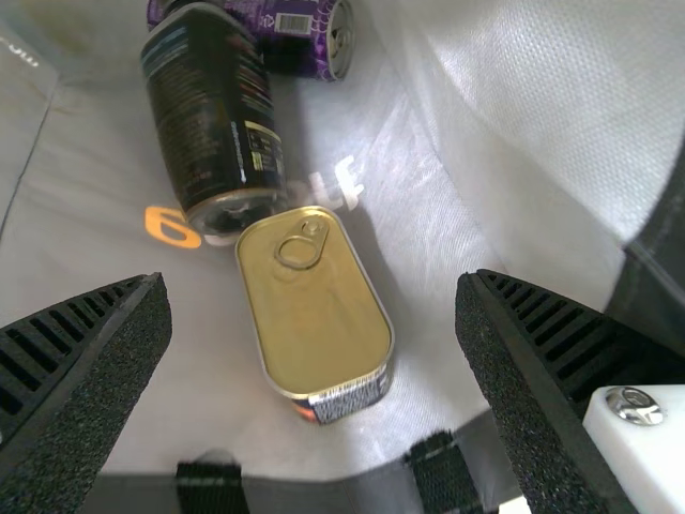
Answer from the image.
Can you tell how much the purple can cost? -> No, I can't tell its price from the photo.
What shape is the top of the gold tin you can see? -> It is a rectangle with rounded corners.
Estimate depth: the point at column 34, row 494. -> approximately 2.4 inches
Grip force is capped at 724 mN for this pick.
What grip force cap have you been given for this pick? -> The grip force cap is 724 mN.
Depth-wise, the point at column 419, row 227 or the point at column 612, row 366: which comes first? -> the point at column 612, row 366
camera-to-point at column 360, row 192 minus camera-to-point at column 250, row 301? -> approximately 3.0 inches
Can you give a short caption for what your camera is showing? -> A gold pull-ring tin and two drink cans lie on a silvery grey fabric surface beyond a gripper's jaws.
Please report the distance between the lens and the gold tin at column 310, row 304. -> approximately 7.8 inches
